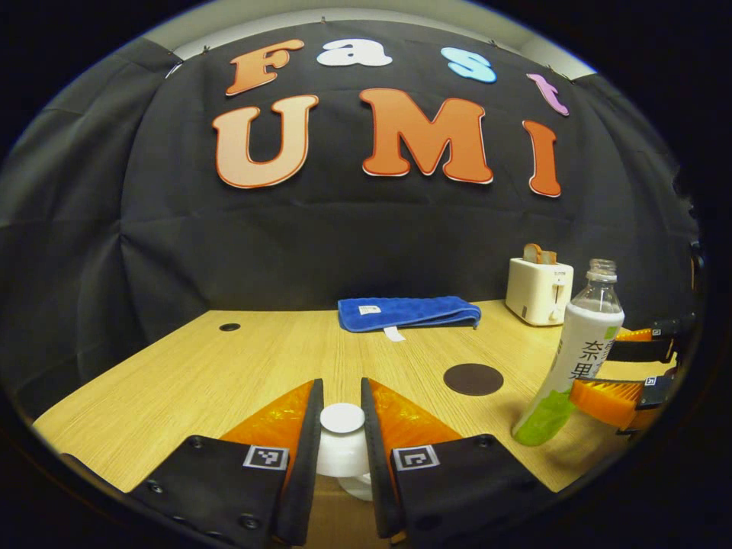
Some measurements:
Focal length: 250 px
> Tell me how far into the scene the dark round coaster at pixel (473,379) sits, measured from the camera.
~32.1 centimeters.
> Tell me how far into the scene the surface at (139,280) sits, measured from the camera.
~46.5 centimeters.
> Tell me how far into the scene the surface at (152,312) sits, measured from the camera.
~50.3 centimeters.
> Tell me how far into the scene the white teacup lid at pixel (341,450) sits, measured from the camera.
~8.0 centimeters.
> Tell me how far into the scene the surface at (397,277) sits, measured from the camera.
~65.4 centimeters.
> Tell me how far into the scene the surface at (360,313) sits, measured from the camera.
~60.9 centimeters.
